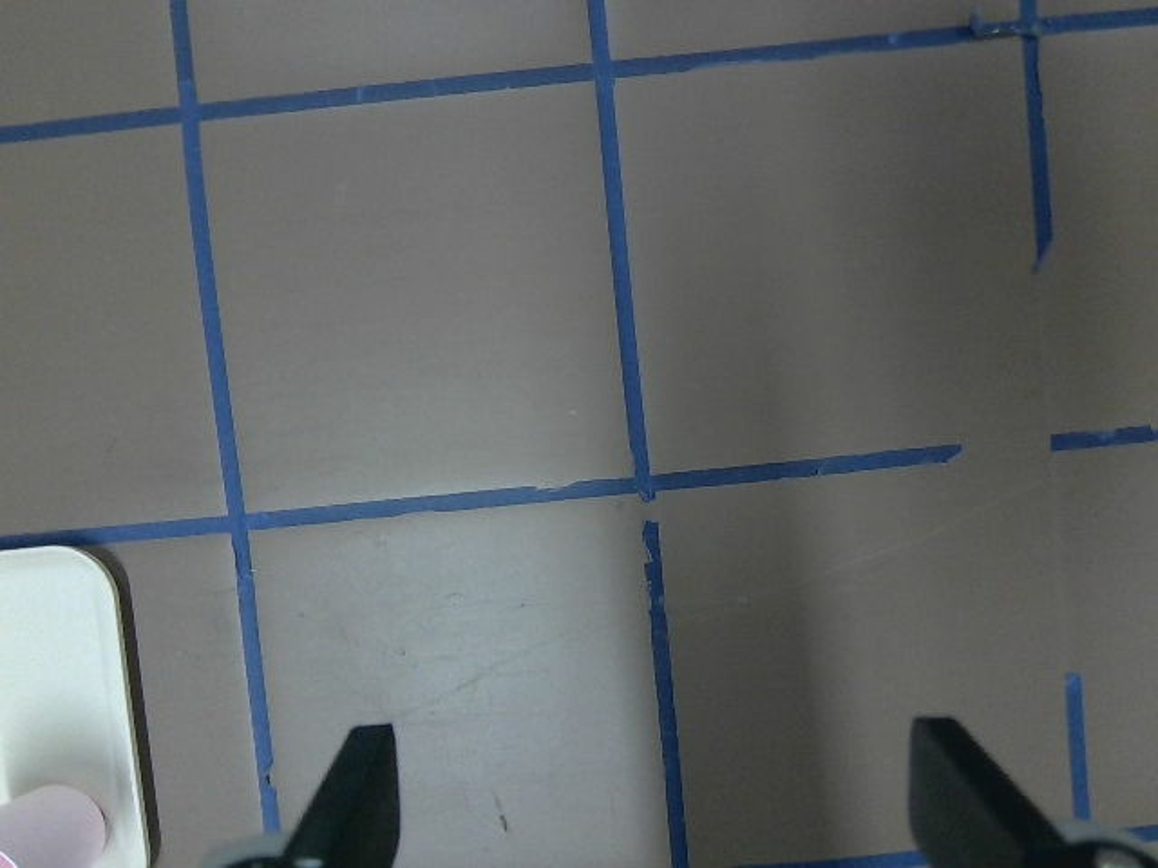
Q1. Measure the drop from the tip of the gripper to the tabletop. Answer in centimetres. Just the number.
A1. 33.0

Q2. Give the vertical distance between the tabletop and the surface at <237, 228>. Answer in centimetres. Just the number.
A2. 0.0

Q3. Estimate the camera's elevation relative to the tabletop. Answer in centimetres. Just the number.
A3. 48.7

